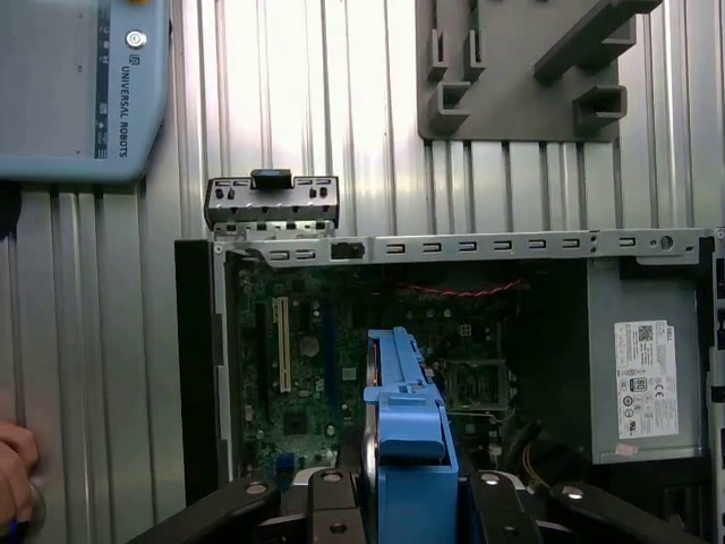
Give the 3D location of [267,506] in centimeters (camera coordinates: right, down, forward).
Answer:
(-2.1, 5.1, 9.9)

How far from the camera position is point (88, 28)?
39.0 cm

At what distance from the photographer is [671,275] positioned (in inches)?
11.61

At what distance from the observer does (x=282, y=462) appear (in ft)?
1.36

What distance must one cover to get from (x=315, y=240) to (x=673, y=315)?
244mm

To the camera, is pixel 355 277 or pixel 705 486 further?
pixel 355 277

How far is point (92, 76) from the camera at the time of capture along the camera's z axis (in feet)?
1.28

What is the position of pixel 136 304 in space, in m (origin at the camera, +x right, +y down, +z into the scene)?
(-0.215, 0.025, 0.424)

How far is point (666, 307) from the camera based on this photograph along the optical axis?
297mm

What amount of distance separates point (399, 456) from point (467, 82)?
1.361 feet

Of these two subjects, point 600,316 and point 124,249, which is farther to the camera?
point 124,249

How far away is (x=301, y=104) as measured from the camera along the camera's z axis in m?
0.43

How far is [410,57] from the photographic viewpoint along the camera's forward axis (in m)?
0.44

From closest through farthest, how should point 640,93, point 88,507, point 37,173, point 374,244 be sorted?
1. point 374,244
2. point 37,173
3. point 88,507
4. point 640,93

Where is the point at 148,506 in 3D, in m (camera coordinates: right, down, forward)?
(-0.205, 0.219, 0.426)

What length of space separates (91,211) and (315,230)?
25.0 centimetres

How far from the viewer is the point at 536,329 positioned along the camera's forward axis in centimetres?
36.9

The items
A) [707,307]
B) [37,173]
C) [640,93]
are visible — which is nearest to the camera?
[707,307]

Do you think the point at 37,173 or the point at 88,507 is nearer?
the point at 37,173

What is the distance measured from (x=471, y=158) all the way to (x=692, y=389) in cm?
27.1

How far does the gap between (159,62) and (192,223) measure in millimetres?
143

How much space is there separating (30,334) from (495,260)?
424 mm

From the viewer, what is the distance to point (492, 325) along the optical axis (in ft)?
1.43
